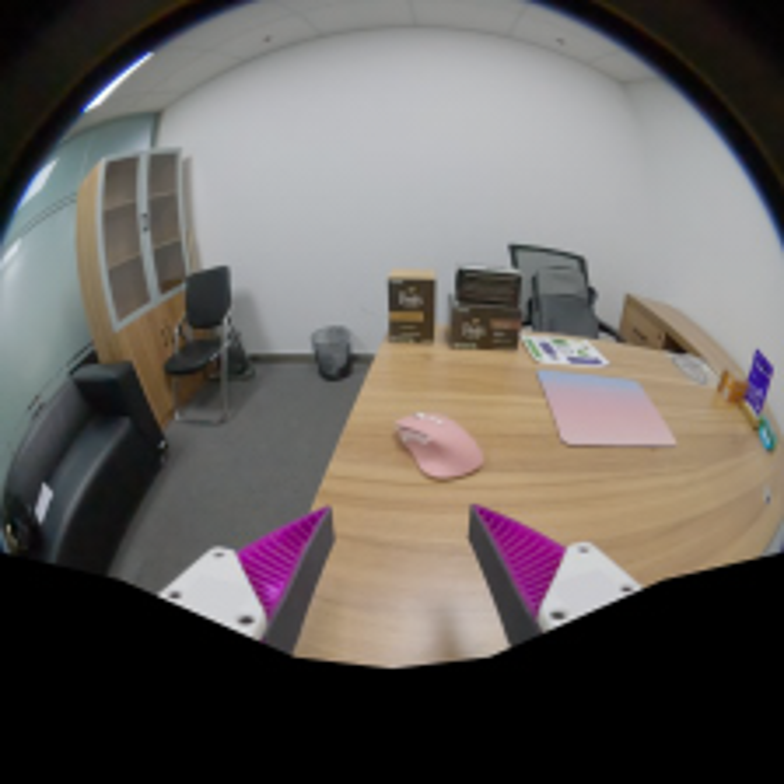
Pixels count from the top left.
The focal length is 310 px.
Operator: Swinging the camera to the right, is the office chair near 551,281 lost from view later or earlier than the middle of the current shot? Answer in JSON.
Robot: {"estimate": "later"}
Operator: In a depth image where larger numbers mean farther from the camera, which would have the smaller value, the office chair near 551,281 or the pink mouse near 439,446? Answer in JSON.
Robot: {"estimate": "the pink mouse"}
Operator: By the rule that equal-sized things look smaller with distance, which of two equal-sized objects at these positions would seem smallest, the office chair near 551,281 or the pink mouse near 439,446? Answer in JSON.
Robot: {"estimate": "the office chair"}
Operator: If the robot shifts sideways to the camera's left, does it go toward or away from the office chair near 551,281? Answer in JSON.
Robot: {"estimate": "away from"}
Operator: Would the pink mouse near 439,446 have a bigger row number than the office chair near 551,281 in an image array where row 0 is the top? Answer in JSON.
Robot: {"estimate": "yes"}
